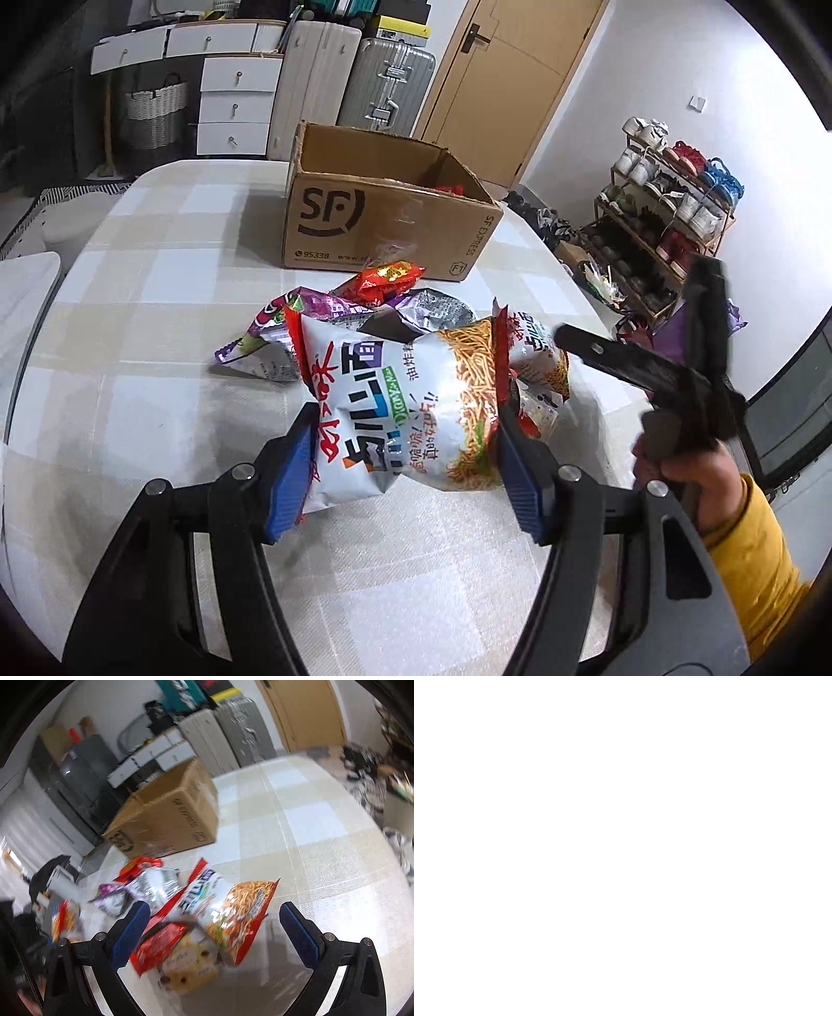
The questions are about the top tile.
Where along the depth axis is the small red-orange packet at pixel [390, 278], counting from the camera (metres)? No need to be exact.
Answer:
That's 0.29 metres.
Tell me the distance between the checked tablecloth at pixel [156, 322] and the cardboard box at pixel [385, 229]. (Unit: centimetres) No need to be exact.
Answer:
Looks like 26 centimetres.
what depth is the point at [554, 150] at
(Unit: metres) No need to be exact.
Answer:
Roughly 2.47 metres.
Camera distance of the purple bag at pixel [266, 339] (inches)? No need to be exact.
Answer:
Maybe 9 inches.
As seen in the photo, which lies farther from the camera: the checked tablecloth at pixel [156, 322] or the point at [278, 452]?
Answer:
The checked tablecloth at pixel [156, 322] is more distant.
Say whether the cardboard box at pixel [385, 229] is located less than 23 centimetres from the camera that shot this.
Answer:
no
